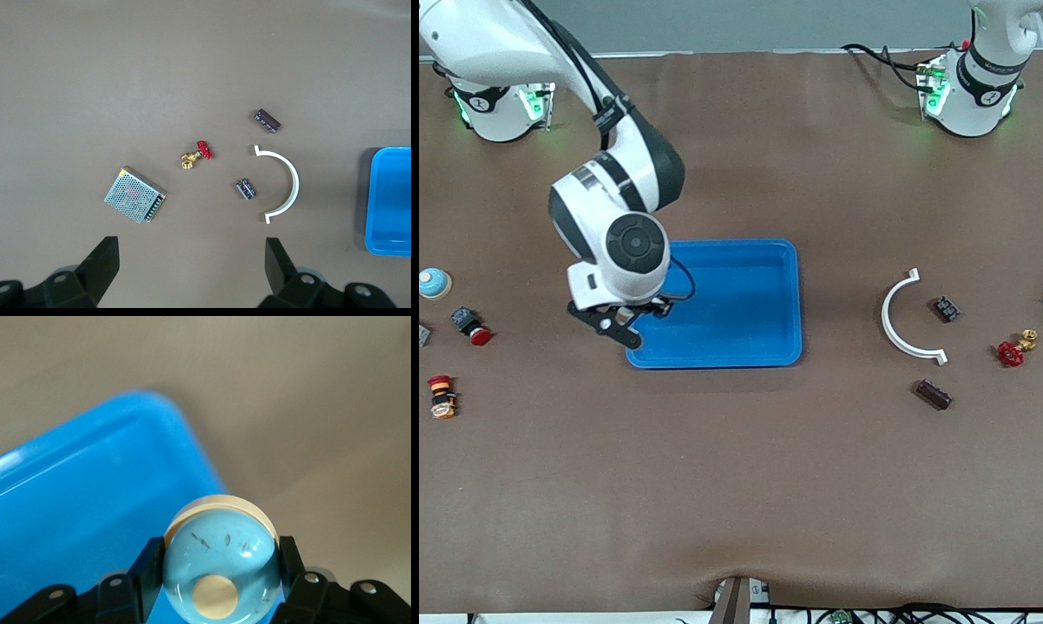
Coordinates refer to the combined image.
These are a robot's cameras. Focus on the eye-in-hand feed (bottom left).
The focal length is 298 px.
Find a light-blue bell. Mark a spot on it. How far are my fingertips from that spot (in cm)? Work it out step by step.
Where the fingertips would meet: at (221, 549), depth ~ 16.4 cm
Light-blue bell: at (221, 564), depth ~ 12.7 cm
Forward = object depth - fingertip depth = 12.7 - 16.4 = -3.7 cm
Right of the fingertips ~ 0.3 cm
Down from the fingertips ~ -0.7 cm
Straight-line distance = sqrt(forward**2 + right**2 + down**2) = sqrt((-3.7)**2 + 0.3**2 + (-0.7)**2) = 3.8 cm
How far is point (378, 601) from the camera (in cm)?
9.7
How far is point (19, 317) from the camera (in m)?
0.212
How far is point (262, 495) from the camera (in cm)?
29.2
